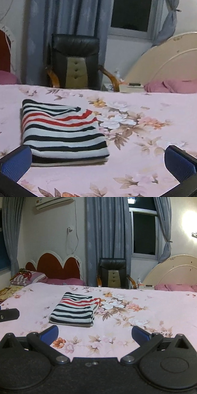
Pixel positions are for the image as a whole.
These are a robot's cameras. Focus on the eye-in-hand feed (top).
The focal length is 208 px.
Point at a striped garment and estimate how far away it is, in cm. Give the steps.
Position in the image: (63, 130)
Endpoints: (21, 133), (100, 131)
Apparent size = sqrt((100 - 21)^2 + (133 - 131)^2) = 79 px
Physical size: about 21.0 cm
Distance from the camera = focal length * physical size / apparent size = 208 * 21.0 / 79 = 55.3 cm
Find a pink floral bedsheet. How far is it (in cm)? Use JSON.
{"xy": [195, 127], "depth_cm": 73.1}
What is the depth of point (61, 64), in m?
1.74
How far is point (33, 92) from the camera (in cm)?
83.0
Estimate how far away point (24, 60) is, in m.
1.92
